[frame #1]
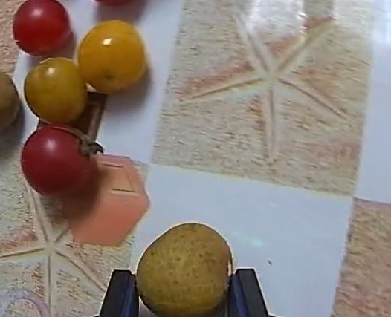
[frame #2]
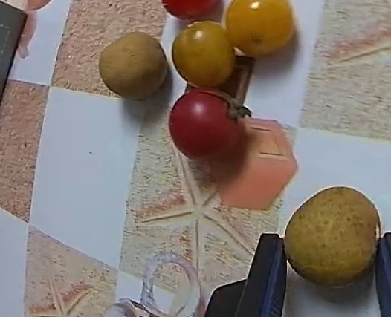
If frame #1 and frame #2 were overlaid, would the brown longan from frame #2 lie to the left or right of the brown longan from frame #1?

right

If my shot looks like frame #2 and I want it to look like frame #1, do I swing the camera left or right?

right

